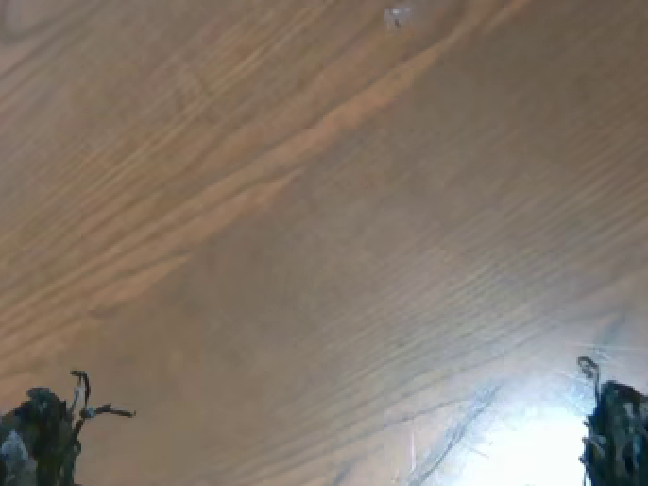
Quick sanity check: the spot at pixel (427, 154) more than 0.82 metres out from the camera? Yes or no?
No
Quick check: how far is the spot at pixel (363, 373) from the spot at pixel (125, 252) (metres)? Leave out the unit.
0.200
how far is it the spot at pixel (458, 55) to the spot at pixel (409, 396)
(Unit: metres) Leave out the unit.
0.215
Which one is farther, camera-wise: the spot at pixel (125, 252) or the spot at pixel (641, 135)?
spot at pixel (125, 252)
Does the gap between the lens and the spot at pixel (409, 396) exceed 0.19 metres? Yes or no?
Yes
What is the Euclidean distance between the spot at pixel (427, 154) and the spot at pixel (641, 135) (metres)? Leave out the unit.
0.120
